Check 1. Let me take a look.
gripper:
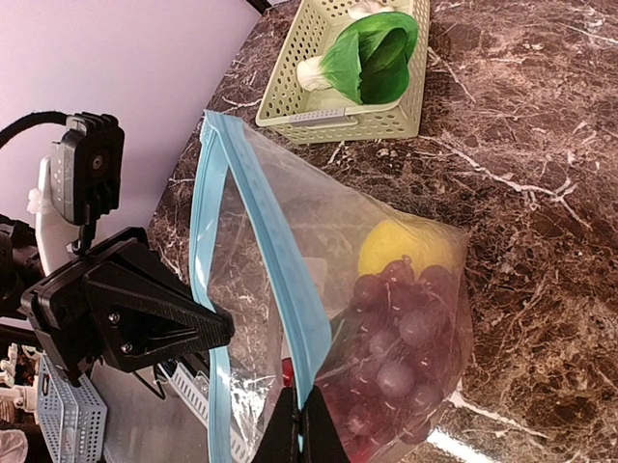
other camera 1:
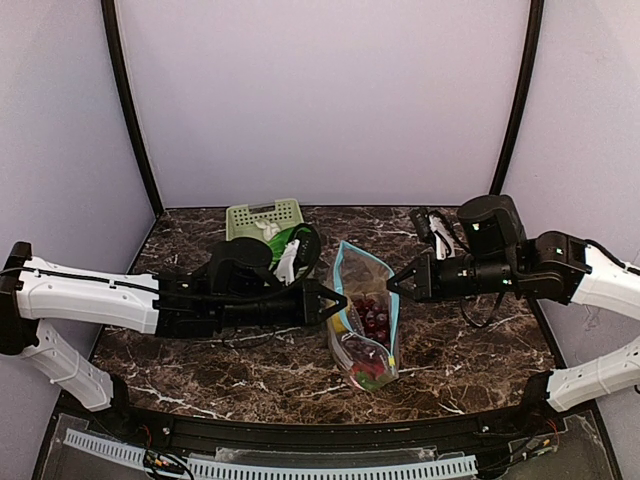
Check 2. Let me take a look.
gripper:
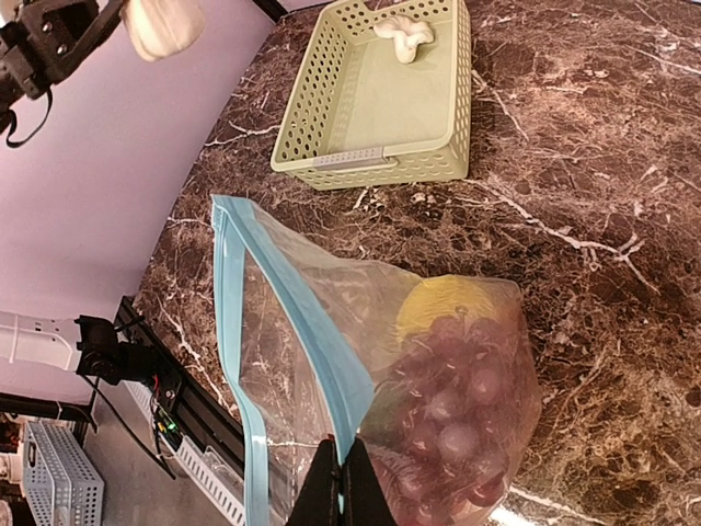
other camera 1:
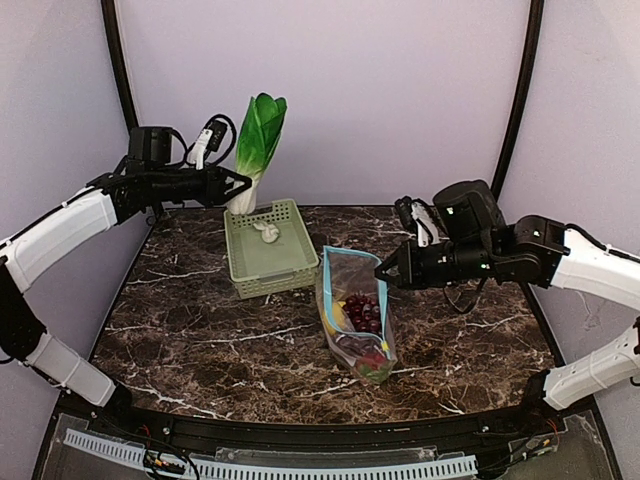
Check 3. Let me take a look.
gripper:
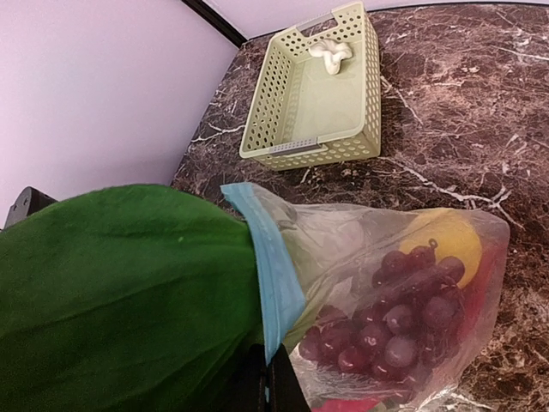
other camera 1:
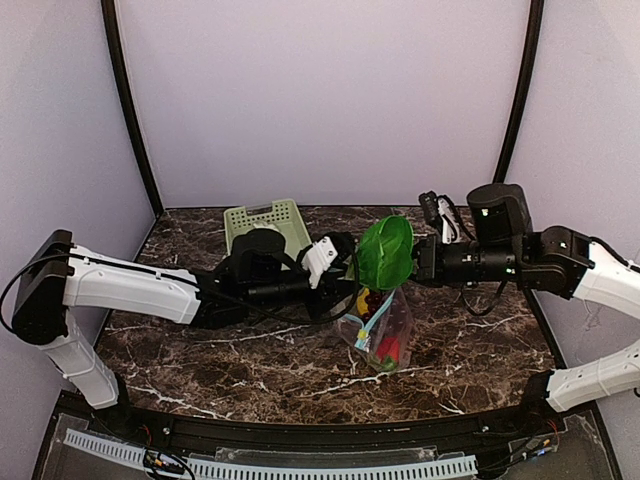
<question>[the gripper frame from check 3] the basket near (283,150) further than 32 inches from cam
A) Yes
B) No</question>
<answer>B</answer>
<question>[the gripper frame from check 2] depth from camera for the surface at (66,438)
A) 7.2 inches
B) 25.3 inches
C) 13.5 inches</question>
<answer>B</answer>
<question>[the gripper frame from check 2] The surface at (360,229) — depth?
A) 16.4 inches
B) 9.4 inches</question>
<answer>A</answer>
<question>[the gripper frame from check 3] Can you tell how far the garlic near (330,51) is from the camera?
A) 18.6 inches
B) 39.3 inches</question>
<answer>A</answer>
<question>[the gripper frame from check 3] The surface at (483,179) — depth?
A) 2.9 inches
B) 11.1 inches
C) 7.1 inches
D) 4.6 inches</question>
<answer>B</answer>
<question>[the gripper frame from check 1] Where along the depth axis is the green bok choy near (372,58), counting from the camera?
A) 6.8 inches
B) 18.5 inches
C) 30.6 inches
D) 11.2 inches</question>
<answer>D</answer>
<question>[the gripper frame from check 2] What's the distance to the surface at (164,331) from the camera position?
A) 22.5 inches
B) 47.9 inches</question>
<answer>A</answer>
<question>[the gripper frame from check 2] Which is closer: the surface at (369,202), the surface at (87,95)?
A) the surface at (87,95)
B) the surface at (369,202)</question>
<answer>B</answer>
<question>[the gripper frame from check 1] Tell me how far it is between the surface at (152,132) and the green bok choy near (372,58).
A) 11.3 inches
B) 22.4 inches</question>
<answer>B</answer>
